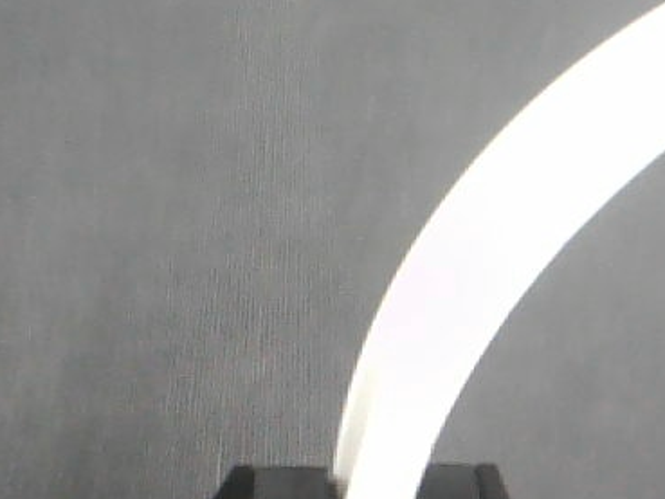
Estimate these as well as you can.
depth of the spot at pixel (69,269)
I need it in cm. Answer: 43.0
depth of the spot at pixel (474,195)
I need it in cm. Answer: 8.9
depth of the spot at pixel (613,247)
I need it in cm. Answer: 48.2
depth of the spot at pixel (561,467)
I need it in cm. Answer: 39.7
